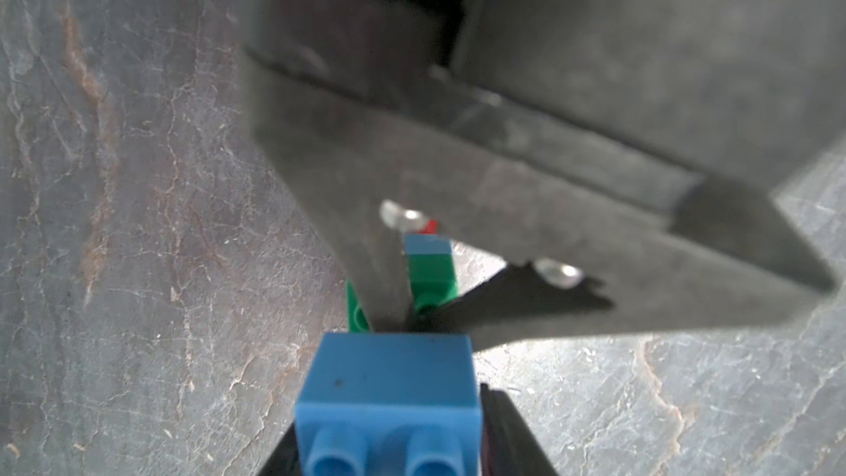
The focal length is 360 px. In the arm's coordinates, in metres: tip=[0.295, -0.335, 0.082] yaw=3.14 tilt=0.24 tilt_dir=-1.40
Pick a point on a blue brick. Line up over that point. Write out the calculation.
Blue brick: pixel (389, 409)
Going straight down, the gripper lands at: (403, 418)
Gap right in the picture ~ -0.001 m
Gap up in the picture ~ 0.022 m
Picture right, in the arm's axes = (cos(yaw), sin(yaw)) = (cos(3.14), sin(3.14)) = (-1.000, 0.002)
Picture up, in the arm's axes = (-sin(yaw), cos(yaw)) = (-0.002, -1.000)
Move = gap right * picture right + gap up * picture up = -0.001 * (-1.000, 0.002) + 0.022 * (-0.002, -1.000) = (0.001, -0.022) m
New position = tip + move = (0.295, -0.335) + (0.001, -0.022) = (0.296, -0.357) m
Distance to move = sqrt(0.001**2 + (-0.022)**2) = 0.022 m
Lined up to begin with (within 0.02 m)? 0.022 >= 0.02, so no
